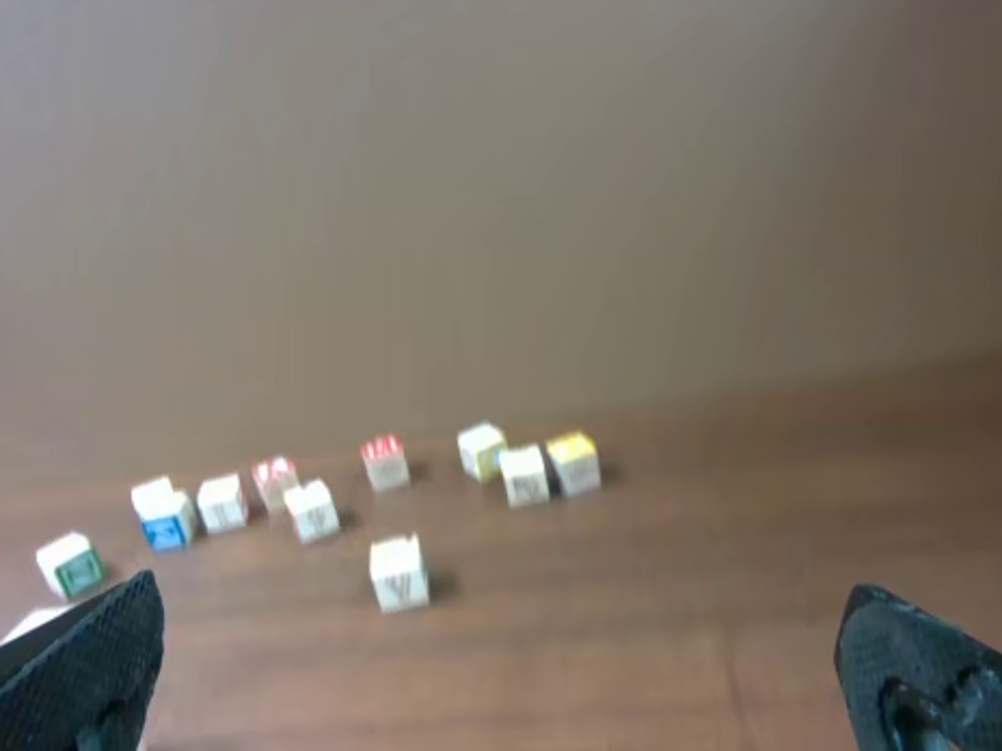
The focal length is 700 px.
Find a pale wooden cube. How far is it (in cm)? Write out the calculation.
Position in the image: (314, 512)
Edges: (303, 486), (323, 537)
Size in pixels = √((323 − 303)² + (537 − 486)²) = 55 px
Real size ≈ 4.1 cm
Depth = focal length × real size / size in pixels = 700 × 4.1 / 55 = 52.2 cm
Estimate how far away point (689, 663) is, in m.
0.36
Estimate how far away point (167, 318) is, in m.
0.64
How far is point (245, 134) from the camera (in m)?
0.58
